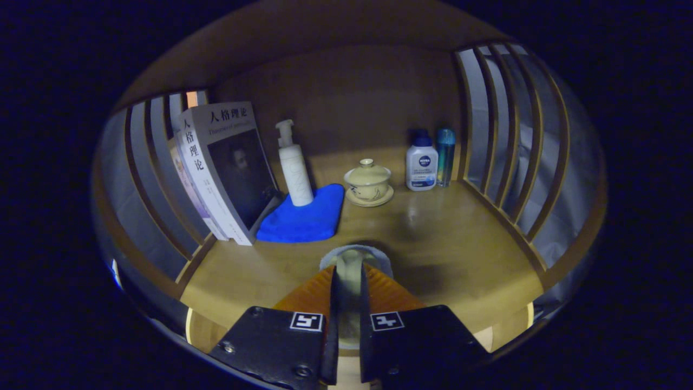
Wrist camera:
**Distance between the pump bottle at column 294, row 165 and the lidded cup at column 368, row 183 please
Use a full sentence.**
distance from the pump bottle at column 294, row 165 to the lidded cup at column 368, row 183 is roughly 13.8 centimetres

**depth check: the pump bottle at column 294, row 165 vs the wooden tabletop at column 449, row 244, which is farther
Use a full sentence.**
Seen from the camera, of the pump bottle at column 294, row 165 and the wooden tabletop at column 449, row 244 the further one is the pump bottle.

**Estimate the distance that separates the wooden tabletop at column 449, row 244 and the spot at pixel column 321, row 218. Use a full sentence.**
The 3D distance between the wooden tabletop at column 449, row 244 and the spot at pixel column 321, row 218 comes to 19.2 centimetres.

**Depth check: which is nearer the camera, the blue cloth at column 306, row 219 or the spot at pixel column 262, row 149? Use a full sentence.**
Looking at the blue cloth at column 306, row 219 and the spot at pixel column 262, row 149, what sits nearer the lens is the blue cloth at column 306, row 219.

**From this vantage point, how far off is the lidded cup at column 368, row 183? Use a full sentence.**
The z-distance from the camera to the lidded cup at column 368, row 183 is 27.8 centimetres.

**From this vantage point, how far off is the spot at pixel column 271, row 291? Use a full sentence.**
The depth of the spot at pixel column 271, row 291 is 16.8 centimetres.

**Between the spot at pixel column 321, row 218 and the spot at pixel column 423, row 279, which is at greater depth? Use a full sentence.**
Given the spot at pixel column 321, row 218 and the spot at pixel column 423, row 279, the farther one from the lens is the spot at pixel column 321, row 218.

